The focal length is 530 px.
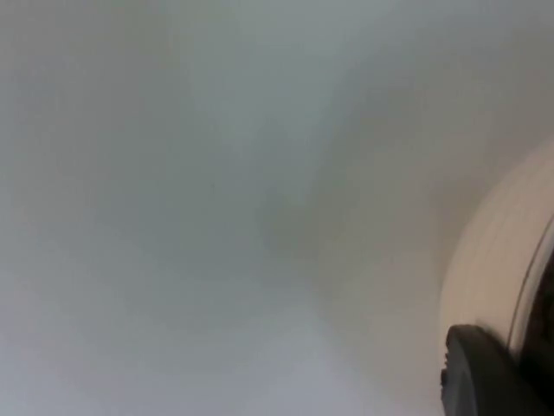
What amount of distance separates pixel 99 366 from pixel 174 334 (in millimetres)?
25

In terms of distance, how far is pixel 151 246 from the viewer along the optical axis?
0.169 m

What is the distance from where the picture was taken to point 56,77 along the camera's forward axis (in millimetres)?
160

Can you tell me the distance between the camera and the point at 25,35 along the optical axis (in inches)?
6.21

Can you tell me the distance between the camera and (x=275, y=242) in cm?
17.6

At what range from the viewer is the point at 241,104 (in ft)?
0.557

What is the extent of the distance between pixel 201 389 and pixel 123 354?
2.8cm

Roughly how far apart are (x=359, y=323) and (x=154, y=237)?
75mm

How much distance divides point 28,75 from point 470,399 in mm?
146

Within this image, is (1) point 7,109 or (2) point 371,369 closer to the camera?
(1) point 7,109

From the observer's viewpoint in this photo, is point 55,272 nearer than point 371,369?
Yes

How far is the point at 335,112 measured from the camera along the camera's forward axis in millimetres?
175

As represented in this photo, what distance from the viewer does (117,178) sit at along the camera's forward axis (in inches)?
6.51

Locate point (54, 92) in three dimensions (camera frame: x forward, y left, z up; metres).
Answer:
(0.160, 0.068, 0.037)

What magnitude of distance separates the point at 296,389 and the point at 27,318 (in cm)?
8.9

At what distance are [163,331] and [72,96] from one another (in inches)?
3.07

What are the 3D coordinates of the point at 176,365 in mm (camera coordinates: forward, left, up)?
(174, 34, -48)

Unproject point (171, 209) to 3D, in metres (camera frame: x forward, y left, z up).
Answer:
(0.169, 0.035, 0.003)

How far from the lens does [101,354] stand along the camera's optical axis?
0.555 ft

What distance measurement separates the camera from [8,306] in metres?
0.163
